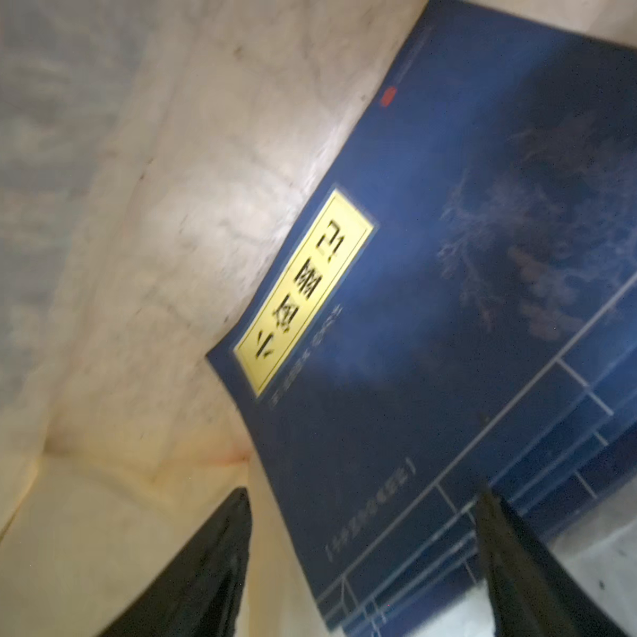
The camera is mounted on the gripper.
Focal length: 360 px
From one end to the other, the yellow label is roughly nine centimetres.
